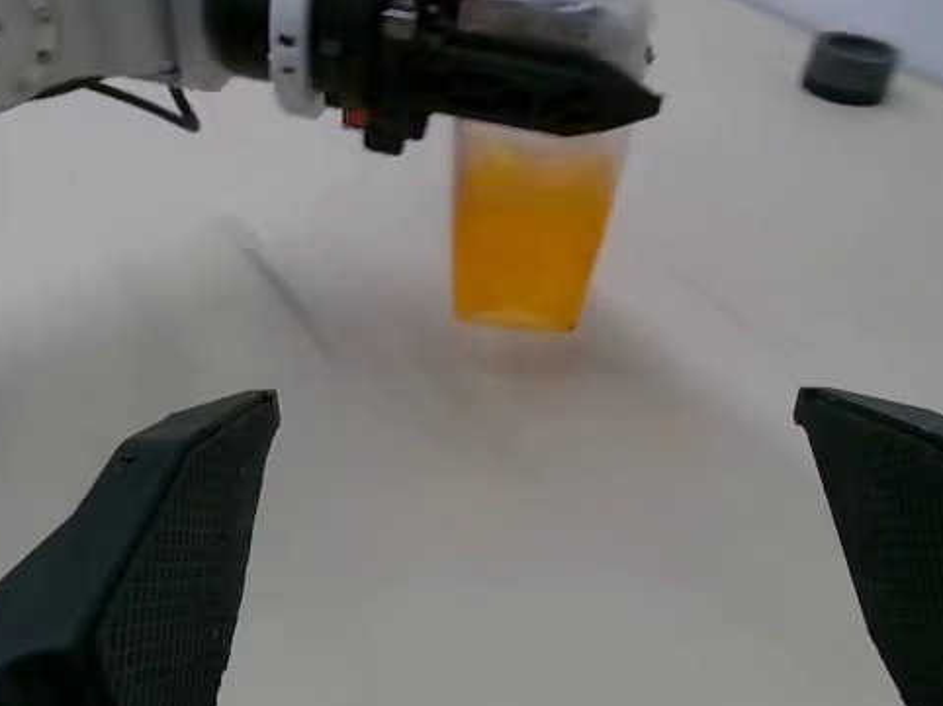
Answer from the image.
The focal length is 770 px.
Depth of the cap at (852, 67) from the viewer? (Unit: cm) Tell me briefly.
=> In camera coordinates, the cap at (852, 67) has a depth of 54.5 centimetres.
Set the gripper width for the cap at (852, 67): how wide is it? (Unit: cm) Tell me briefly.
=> In reality, the cap at (852, 67) is 5.7 centimetres wide.
